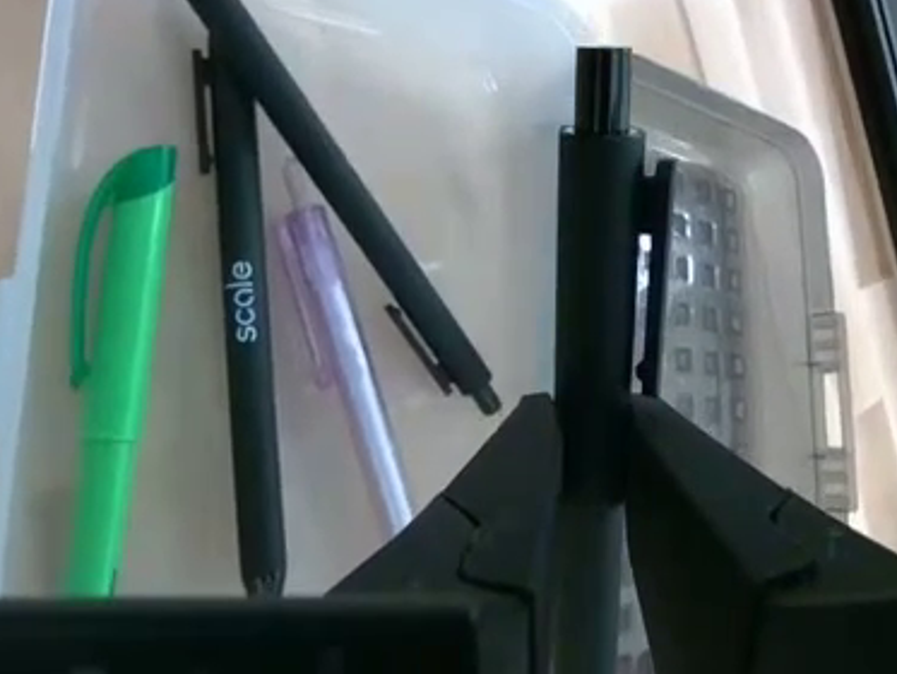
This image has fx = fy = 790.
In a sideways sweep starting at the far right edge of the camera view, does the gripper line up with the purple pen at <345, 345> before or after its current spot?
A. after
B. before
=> A.
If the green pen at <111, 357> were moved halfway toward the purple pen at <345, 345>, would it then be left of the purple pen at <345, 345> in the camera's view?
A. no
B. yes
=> B.
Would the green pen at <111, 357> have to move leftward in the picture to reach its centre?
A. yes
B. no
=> B.
